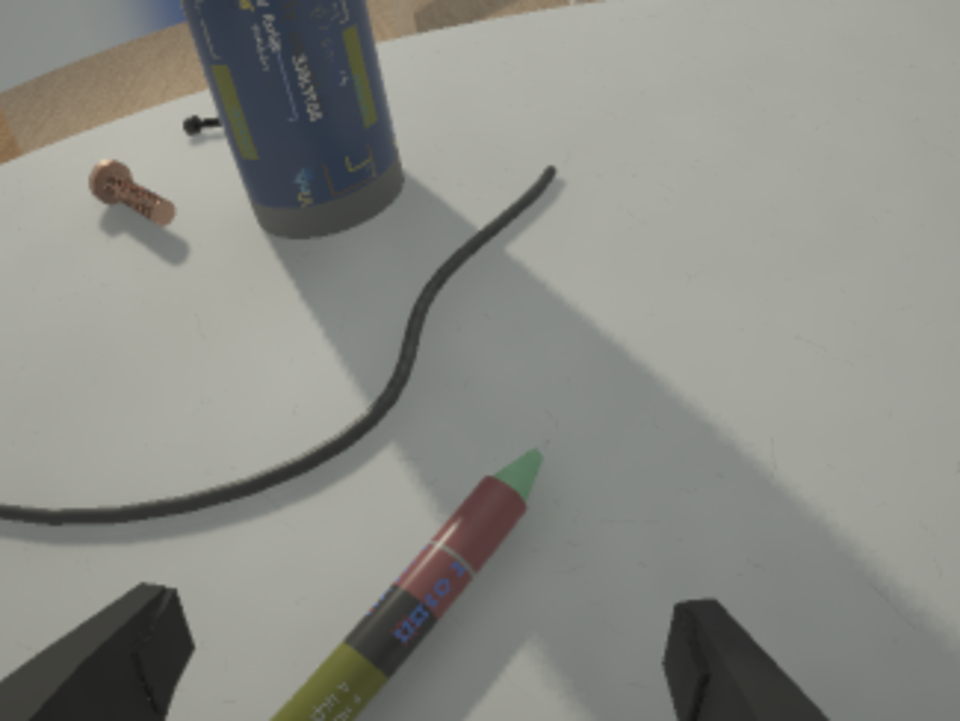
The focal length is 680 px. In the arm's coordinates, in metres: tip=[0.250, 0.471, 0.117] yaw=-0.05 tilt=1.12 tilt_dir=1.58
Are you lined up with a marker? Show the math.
Marker: at (376, 645)
Where the gripper would land if lowered straight down: (452, 693)
Gap right in the image ≈ -0.014 m
Gap up in the image ≈ 0.007 m
Image right, in the arm's axes = (cos(yaw), sin(yaw)) = (cos(-0.05), sin(-0.05)) = (0.999, -0.050)
Image up, in the arm's axes = (-sin(yaw), cos(yaw)) = (0.050, 0.999)
Move = gap right × image right + gap up × image up = -0.014 × (0.999, -0.050) + 0.007 × (0.050, 0.999) = (-0.014, 0.008) m
New position = tip + move = (0.250, 0.471) + (-0.014, 0.008) = (0.236, 0.479) m
Distance to move = √((-0.014)² + 0.008²) = 0.016 m
Lined up (within 0.02 m)? 0.016 < 0.02, so yes
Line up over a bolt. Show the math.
Bolt: at (140, 199)
Where the gripper would land if lowered straight down: (452, 693)
Gap right in the image ≈ -0.149 m
Gap up in the image ≈ 0.198 m
Image right, in the arm's axes = (cos(yaw), sin(yaw)) = (cos(-0.05), sin(-0.05)) = (0.999, -0.050)
Image up, in the arm's axes = (-sin(yaw), cos(yaw)) = (0.050, 0.999)
Move = gap right × image right + gap up × image up = -0.149 × (0.999, -0.050) + 0.198 × (0.050, 0.999) = (-0.139, 0.205) m
New position = tip + move = (0.250, 0.471) + (-0.139, 0.205) = (0.111, 0.676) m
Distance to move = √((-0.139)² + 0.205²) = 0.248 m
Lined up before the move (within 0.02 m)? 0.248 ≥ 0.02, so no
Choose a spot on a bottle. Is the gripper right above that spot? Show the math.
Bottle: at (276, 1)
Where the gripper would land if lowered straight down: (452, 693)
Gap right in the image ≈ -0.051 m
Gap up in the image ≈ 0.174 m
Image right, in the arm's axes = (cos(yaw), sin(yaw)) = (cos(-0.05), sin(-0.05)) = (0.999, -0.050)
Image up, in the arm's axes = (-sin(yaw), cos(yaw)) = (0.050, 0.999)
Move = gap right × image right + gap up × image up = -0.051 × (0.999, -0.050) + 0.174 × (0.050, 0.999) = (-0.042, 0.176) m
New position = tip + move = (0.250, 0.471) + (-0.042, 0.176) = (0.208, 0.647) m
Distance to move = √((-0.042)² + 0.176²) = 0.181 m
Lined up (within 0.02 m)? 0.181 ≥ 0.02, so no
